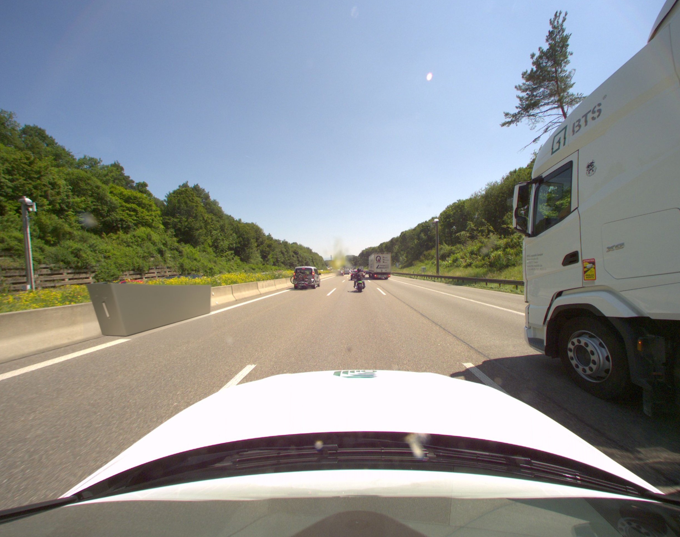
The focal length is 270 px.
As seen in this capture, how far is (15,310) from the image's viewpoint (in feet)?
17.8

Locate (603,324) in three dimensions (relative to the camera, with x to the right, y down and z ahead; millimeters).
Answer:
(3190, 664, 3093)

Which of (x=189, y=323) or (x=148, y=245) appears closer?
(x=189, y=323)

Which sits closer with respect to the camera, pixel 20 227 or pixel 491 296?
pixel 491 296

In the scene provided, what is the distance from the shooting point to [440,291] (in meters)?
18.1

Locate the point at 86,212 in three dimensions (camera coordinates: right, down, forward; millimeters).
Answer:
(-34432, -7481, 38268)

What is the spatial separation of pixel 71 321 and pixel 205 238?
202 ft

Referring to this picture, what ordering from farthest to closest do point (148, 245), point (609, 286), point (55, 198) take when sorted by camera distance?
point (148, 245) > point (55, 198) > point (609, 286)

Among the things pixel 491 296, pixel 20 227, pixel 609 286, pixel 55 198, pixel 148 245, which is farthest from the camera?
pixel 148 245

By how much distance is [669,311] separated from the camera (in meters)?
2.20

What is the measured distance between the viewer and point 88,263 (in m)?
30.3

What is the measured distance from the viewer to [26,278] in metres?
25.0

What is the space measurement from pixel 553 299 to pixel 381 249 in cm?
3574

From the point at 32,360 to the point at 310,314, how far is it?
6.13 meters

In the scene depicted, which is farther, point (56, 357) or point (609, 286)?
point (56, 357)

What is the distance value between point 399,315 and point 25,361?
8.32 metres

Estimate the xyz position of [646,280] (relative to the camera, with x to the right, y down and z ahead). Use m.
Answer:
(2.87, 0.11, 2.36)

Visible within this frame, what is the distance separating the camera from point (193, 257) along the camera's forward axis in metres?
50.5

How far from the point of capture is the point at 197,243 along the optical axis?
2397 inches

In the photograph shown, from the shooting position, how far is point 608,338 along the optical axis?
9.18 ft

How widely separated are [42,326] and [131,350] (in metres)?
1.86

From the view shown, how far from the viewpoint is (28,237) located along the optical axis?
26718 mm

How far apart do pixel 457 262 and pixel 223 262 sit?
5600 cm
